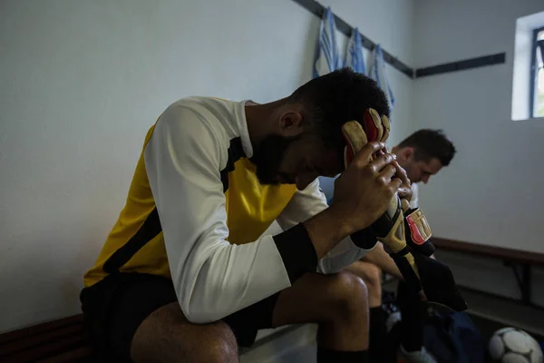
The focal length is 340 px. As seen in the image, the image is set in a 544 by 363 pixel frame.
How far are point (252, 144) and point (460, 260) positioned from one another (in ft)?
7.07

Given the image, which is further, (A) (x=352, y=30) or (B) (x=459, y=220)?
(B) (x=459, y=220)

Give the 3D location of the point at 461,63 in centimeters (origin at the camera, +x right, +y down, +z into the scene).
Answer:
(132, -82, 235)

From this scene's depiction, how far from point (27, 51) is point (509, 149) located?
8.14 ft

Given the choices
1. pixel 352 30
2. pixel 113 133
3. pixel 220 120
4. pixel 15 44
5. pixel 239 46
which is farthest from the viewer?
pixel 352 30

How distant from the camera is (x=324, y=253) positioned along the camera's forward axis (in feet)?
1.81

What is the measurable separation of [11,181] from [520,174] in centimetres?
252

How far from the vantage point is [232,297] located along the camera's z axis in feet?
1.67

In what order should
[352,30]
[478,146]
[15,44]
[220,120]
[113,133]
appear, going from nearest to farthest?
1. [220,120]
2. [15,44]
3. [113,133]
4. [352,30]
5. [478,146]

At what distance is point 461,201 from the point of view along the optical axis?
7.66 feet

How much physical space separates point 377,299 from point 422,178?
752 mm

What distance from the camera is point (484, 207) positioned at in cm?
223

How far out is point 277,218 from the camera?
3.23 ft

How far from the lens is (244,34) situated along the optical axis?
1384 mm

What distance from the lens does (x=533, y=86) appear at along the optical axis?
2.25m

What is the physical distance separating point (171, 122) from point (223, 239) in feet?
0.79

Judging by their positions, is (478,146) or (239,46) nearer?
(239,46)

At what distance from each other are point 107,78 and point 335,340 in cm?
92

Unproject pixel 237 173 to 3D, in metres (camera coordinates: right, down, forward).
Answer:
(-0.08, -0.02, 0.77)

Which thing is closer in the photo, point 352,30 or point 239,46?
point 239,46

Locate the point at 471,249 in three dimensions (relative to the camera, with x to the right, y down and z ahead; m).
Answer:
(1.22, 0.41, 2.07)

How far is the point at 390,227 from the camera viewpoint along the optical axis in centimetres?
65

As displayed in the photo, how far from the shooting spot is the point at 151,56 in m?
1.08
